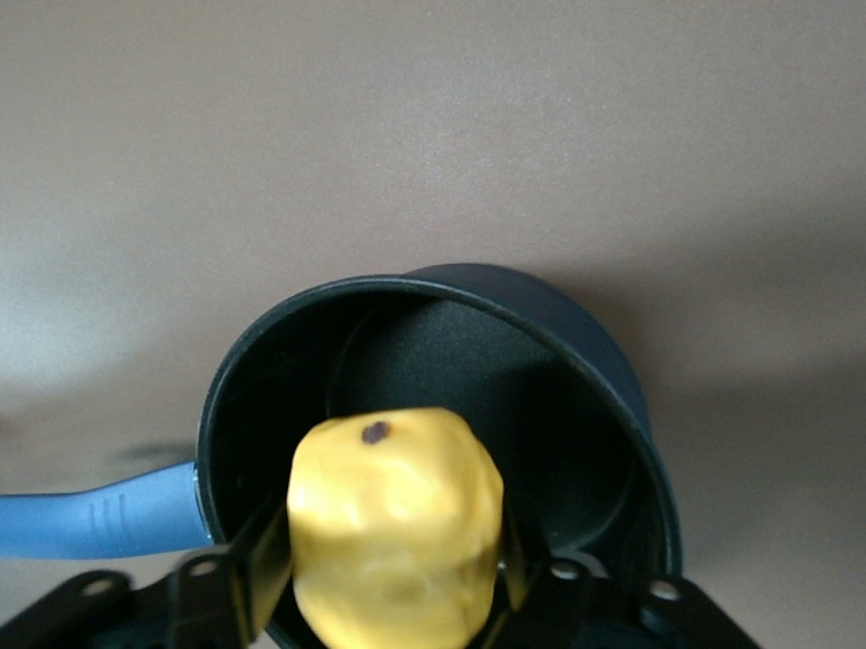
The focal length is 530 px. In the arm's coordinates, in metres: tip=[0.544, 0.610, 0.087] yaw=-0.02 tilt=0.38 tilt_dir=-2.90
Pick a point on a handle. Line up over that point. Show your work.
Handle: pixel (142, 514)
Spot straight below the gripper: (401, 517)
Gap right in the image ≈ -0.159 m
Gap up in the image ≈ -0.053 m
Image right, in the arm's axes = (cos(yaw), sin(yaw)) = (cos(-0.02), sin(-0.02)) = (1.000, -0.020)
Image up, in the arm's axes = (-sin(yaw), cos(yaw)) = (0.020, 1.000)
Move = gap right · image right + gap up · image up = -0.159 · (1.000, -0.020) + (-0.053) · (0.020, 1.000) = (-0.160, -0.050) m
Target = tip + move = (0.544, 0.610) + (-0.160, -0.050) = (0.384, 0.560) m
Distance to move = √((-0.160)² + (-0.050)²) = 0.168 m
Lined up before the move (within 0.02 m)? 0.168 ≥ 0.02, so no
